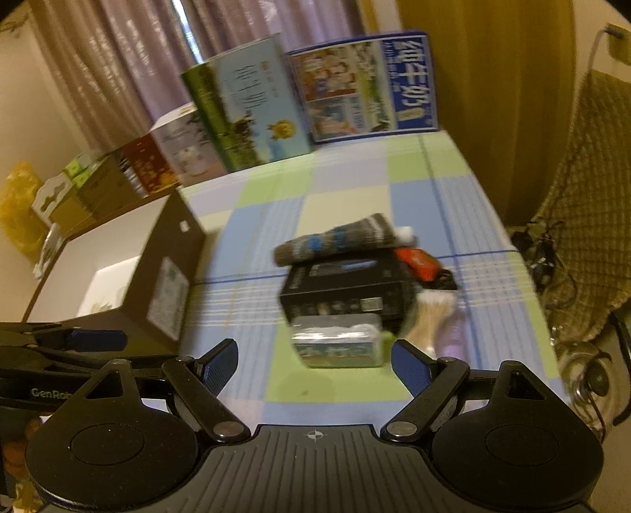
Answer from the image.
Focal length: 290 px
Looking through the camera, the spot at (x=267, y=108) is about 20.5 in away.
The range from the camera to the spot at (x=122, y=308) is 10.8 in.
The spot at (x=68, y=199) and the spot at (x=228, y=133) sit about 37.1 in from each other.
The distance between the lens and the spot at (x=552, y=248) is 21.2 in.
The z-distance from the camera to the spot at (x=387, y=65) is 17.9 in.
